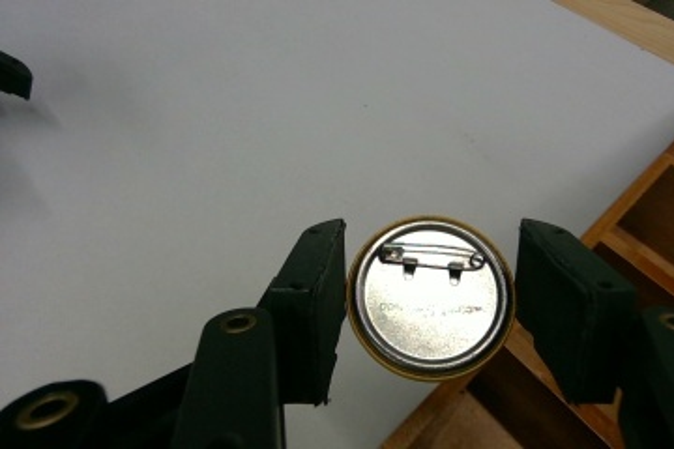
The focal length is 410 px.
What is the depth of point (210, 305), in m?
0.200
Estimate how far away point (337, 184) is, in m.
0.242
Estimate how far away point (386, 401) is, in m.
0.180
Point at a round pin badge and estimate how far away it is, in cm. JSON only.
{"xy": [431, 296], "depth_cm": 9.0}
